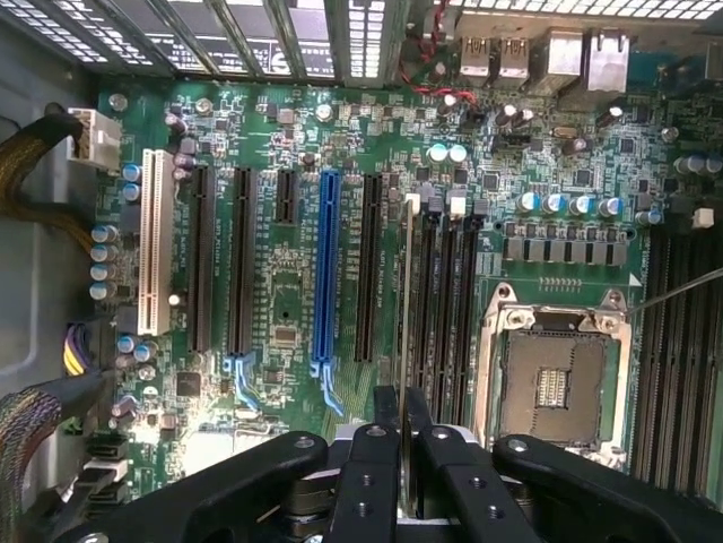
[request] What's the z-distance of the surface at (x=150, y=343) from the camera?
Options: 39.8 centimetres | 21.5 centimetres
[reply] 21.5 centimetres
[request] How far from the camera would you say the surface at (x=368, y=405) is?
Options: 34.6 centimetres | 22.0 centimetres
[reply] 22.0 centimetres
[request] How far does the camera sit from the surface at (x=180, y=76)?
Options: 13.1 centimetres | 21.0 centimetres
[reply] 21.0 centimetres
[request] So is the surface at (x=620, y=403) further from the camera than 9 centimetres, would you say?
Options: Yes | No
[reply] Yes
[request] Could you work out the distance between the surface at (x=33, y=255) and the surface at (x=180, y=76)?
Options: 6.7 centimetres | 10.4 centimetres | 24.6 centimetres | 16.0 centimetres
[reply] 10.4 centimetres
